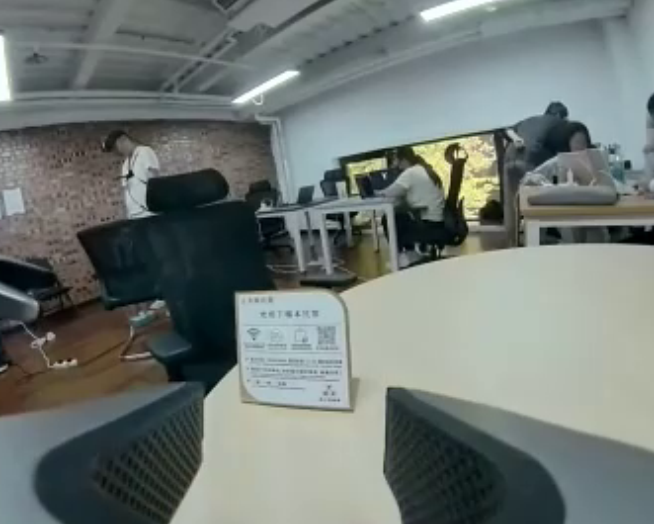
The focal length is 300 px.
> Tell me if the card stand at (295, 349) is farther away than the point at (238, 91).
no
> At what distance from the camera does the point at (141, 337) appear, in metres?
2.076
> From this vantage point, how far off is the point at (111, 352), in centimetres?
186.8
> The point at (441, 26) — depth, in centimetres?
271.4
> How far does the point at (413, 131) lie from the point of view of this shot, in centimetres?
395.3
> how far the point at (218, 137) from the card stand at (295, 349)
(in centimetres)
497.7
